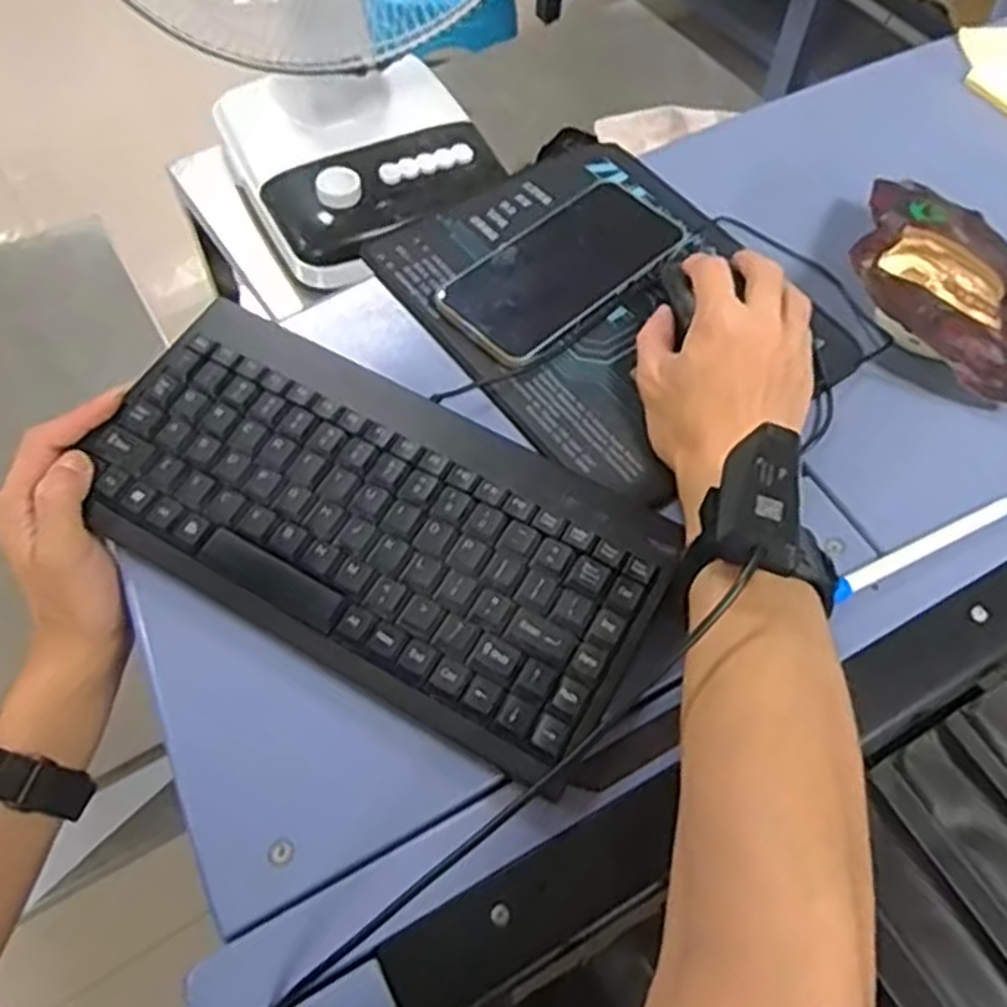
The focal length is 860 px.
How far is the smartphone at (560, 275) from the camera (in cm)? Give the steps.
Opposite edges: (470, 340), (647, 203)
Real size across the view ≈ 13.9 cm
Apparent size = √((647 − 470)² + (340 − 203)²) = 224 px
Depth = focal length × real size ÷ apparent size = 860 × 13.9 ÷ 224 = 53.4 cm
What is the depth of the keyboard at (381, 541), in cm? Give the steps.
Opposite edges: (131, 388), (653, 683)
Real size across the view ≈ 29.5 cm
Apparent size = √((653 − 131)² + (683 − 388)²) = 600 px
Depth = focal length × real size ÷ apparent size = 860 × 29.5 ÷ 600 = 42.3 cm
